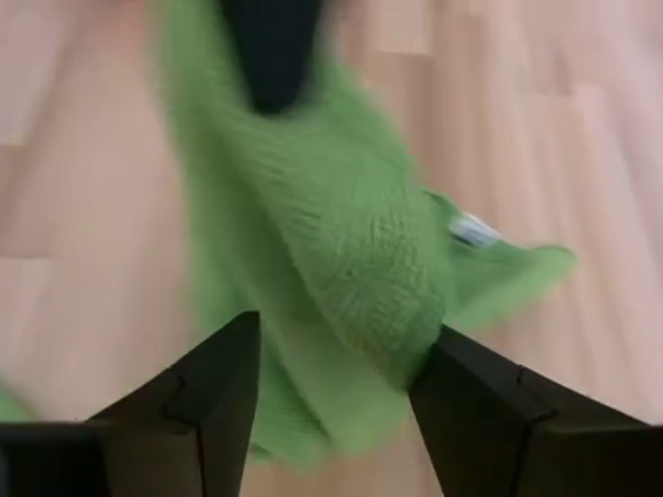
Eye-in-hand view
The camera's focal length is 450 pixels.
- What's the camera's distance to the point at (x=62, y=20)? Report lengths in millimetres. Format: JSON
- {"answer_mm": 332}
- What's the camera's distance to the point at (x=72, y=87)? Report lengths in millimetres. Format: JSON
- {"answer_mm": 303}
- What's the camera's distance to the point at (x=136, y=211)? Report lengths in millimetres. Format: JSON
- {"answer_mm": 263}
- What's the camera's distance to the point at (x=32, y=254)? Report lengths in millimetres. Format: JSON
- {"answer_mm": 246}
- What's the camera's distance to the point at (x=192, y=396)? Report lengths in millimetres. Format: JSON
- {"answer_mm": 63}
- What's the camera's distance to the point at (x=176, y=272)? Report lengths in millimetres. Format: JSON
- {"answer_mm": 248}
